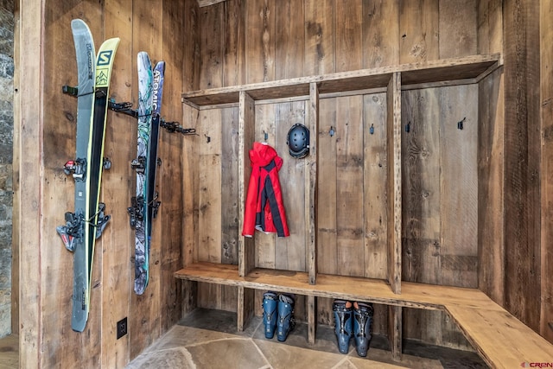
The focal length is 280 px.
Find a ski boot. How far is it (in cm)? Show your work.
Location: (343, 324)
Edge pixels: (341, 300), (345, 353)
Size in pixels = √((345 − 341)² + (353 − 300)²) = 53 px
Actual size ≈ 36.7 cm
Depth = focal length × actual size / size in pixels = 280 × 36.7 / 53 = 193.9 cm
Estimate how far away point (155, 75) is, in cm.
193.2
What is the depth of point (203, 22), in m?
2.47
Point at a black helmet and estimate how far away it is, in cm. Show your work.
Location: (298, 141)
Edge pixels: (298, 123), (299, 158)
Size in pixels = √((299 − 298)² + (158 − 123)²) = 35 px
Actual size ≈ 27.0 cm
Depth = focal length × actual size / size in pixels = 280 × 27.0 / 35 = 216.0 cm
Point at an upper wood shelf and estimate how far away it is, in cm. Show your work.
Location: (351, 79)
Edge pixels: (182, 100), (498, 64)
Size in pixels = √((498 − 182)² + (100 − 64)²) = 318 px
Actual size ≈ 220.5 cm
Depth = focal length × actual size / size in pixels = 280 × 220.5 / 318 = 194.2 cm
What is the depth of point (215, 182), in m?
2.44
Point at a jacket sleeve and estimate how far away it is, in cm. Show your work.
Location: (251, 204)
Edge pixels: (247, 236), (256, 167)
Size in pixels = √((256 − 247)² + (236 − 167)²) = 70 px
Actual size ≈ 52.2 cm
Depth = focal length × actual size / size in pixels = 280 × 52.2 / 70 = 208.8 cm
